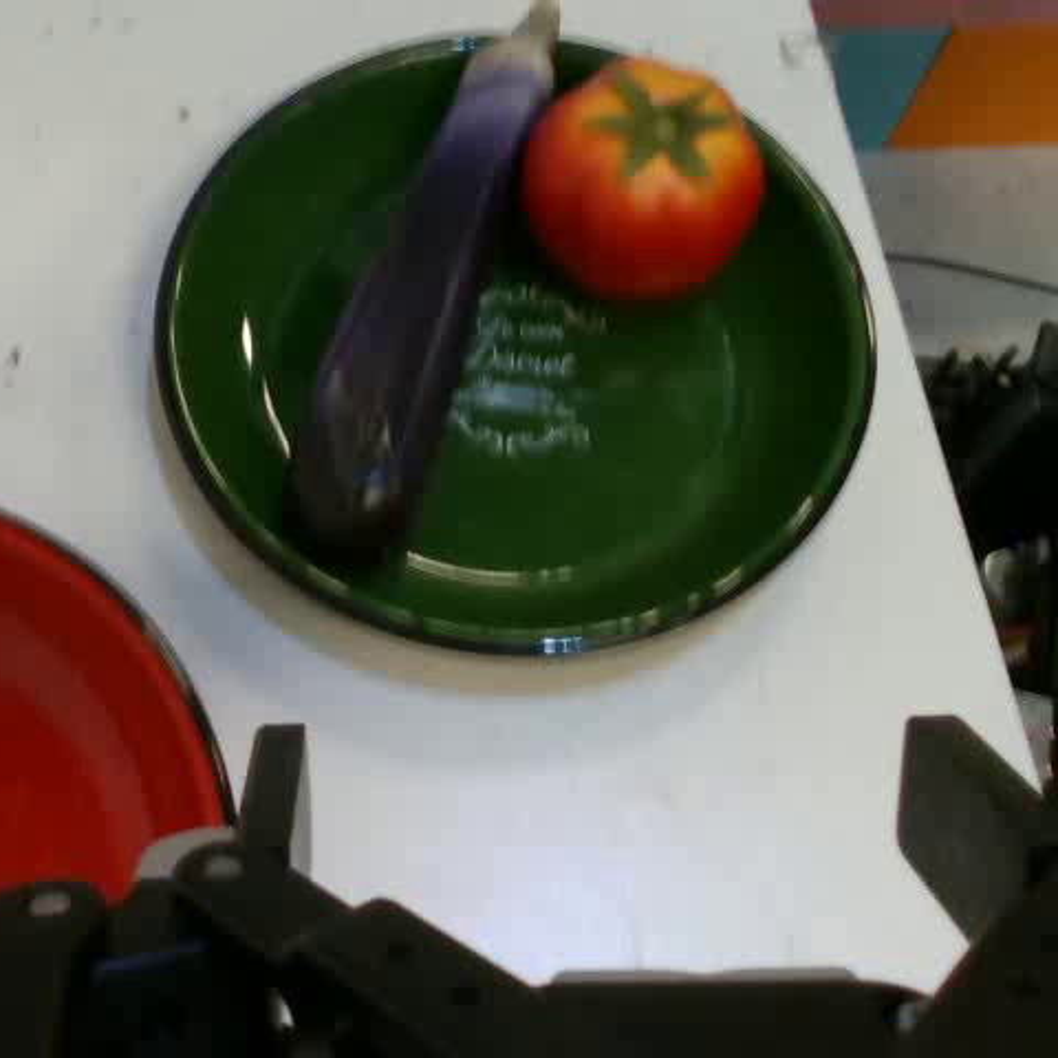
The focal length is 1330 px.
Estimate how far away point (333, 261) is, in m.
0.46
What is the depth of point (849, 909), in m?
0.37
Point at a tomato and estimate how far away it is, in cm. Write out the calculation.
Pixel: (644, 166)
Edge pixels: (581, 86), (706, 278)
Apparent size = √((706 − 581)² + (278 − 86)²) = 229 px
Actual size ≈ 7.2 cm
Depth = focal length × actual size ÷ apparent size = 1330 × 7.2 ÷ 229 = 41.8 cm
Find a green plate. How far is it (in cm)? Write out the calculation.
Pixel: (640, 457)
Edge pixels: (171, 252), (850, 466)
Apparent size = √((850 − 171)² + (466 − 252)²) = 712 px
Actual size ≈ 22.0 cm
Depth = focal length × actual size ÷ apparent size = 1330 × 22.0 ÷ 712 = 41.1 cm
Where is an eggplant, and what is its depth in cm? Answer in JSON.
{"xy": [393, 358], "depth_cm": 40.4}
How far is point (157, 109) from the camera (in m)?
0.49
